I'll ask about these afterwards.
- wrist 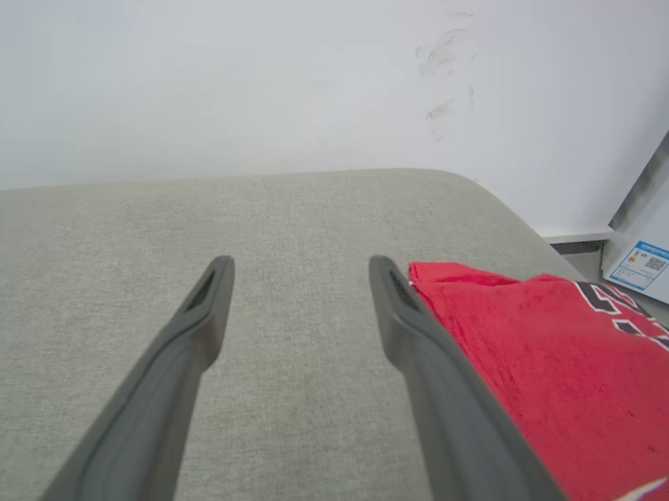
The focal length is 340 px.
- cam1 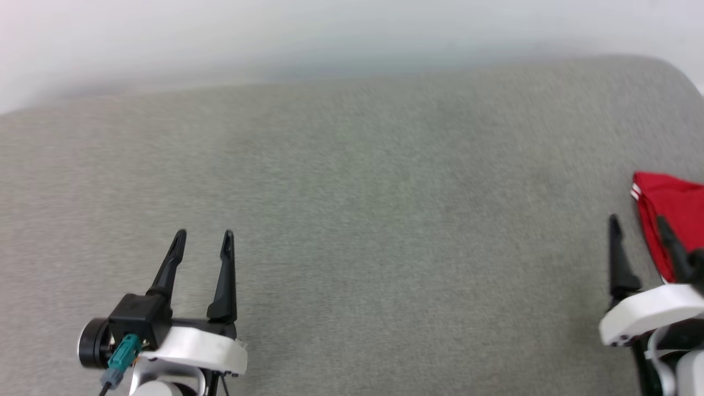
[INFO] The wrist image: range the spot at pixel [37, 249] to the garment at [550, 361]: 0.403 metres
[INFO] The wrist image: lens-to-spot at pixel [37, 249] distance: 0.273 metres
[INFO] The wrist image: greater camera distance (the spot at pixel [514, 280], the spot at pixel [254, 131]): The spot at pixel [254, 131]
